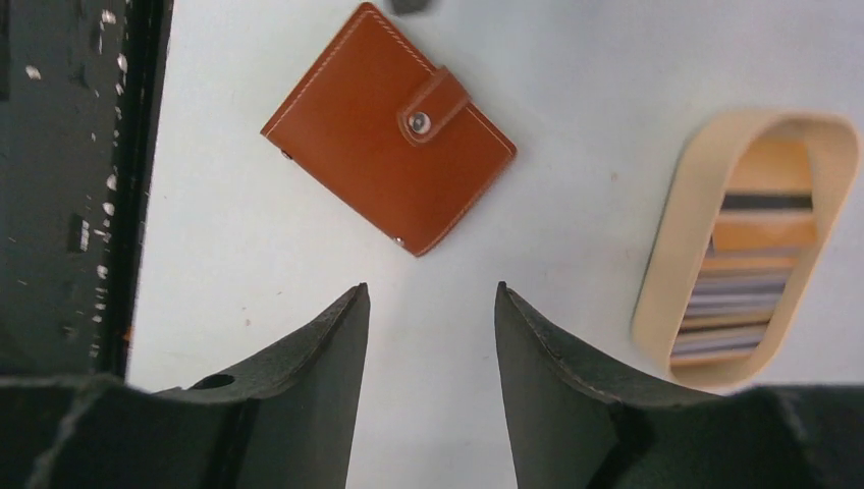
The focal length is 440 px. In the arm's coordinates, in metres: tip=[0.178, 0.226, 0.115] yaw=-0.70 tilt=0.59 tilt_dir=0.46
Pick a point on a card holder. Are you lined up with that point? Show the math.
Card holder: at (379, 124)
Where the gripper would land: (387, 220)
Gap right in the picture ~ -0.003 m
Gap up in the picture ~ 0.049 m
Picture right, in the arm's axes = (cos(yaw), sin(yaw)) = (cos(-0.70), sin(-0.70)) = (0.765, -0.644)
Picture up, in the arm's axes = (-sin(yaw), cos(yaw)) = (0.644, 0.765)
Move = gap right * picture right + gap up * picture up = -0.003 * (0.765, -0.644) + 0.049 * (0.644, 0.765) = (0.029, 0.039) m
New position = tip + move = (0.178, 0.226) + (0.029, 0.039) = (0.207, 0.265) m
Length of the move = sqrt(0.029**2 + 0.039**2) = 0.049 m
Lined up (within 0.02 m)? 0.049 >= 0.02, so no
